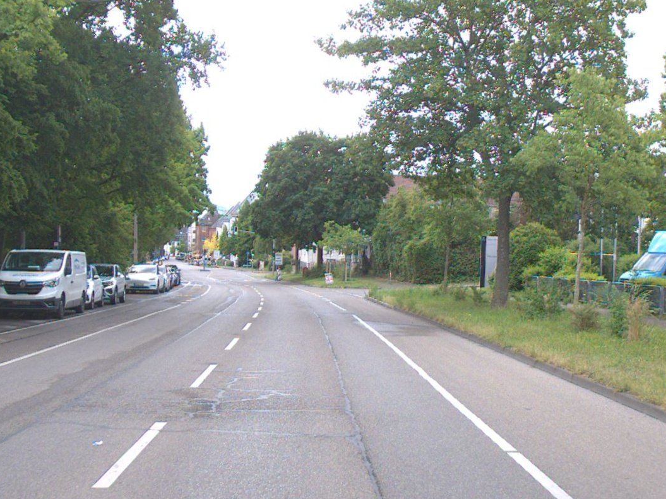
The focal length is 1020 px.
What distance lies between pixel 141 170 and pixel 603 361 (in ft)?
121

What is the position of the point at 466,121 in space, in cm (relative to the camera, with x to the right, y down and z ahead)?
(383, -350, 2926)

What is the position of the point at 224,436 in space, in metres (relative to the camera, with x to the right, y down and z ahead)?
(-1.00, 1.64, 9.32)

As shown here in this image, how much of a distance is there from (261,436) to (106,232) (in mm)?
52869

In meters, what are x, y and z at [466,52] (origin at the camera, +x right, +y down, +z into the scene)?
(3.99, -5.62, 30.63)

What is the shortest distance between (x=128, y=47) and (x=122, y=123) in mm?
3068

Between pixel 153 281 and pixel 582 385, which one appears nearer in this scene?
pixel 582 385

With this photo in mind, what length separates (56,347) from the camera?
63.2ft

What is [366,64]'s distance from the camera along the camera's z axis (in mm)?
30177

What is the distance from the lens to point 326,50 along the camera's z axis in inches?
1207

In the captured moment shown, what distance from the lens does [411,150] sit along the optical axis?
105ft

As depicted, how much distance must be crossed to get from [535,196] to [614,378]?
1439 cm

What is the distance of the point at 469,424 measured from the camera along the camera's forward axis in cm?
1036

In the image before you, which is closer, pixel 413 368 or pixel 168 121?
pixel 413 368

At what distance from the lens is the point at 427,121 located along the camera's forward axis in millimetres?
28907

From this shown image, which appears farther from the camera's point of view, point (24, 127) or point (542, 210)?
point (24, 127)

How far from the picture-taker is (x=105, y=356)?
17.8 meters

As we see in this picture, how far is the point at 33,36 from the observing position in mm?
23008

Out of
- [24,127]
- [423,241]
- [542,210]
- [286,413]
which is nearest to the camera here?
[286,413]

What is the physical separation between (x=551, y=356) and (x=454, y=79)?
13.9m

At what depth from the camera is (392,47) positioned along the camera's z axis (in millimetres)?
31616

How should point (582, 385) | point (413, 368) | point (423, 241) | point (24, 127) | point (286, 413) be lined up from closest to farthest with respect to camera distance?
point (286, 413)
point (582, 385)
point (413, 368)
point (24, 127)
point (423, 241)

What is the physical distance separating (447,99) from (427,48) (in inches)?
61.2
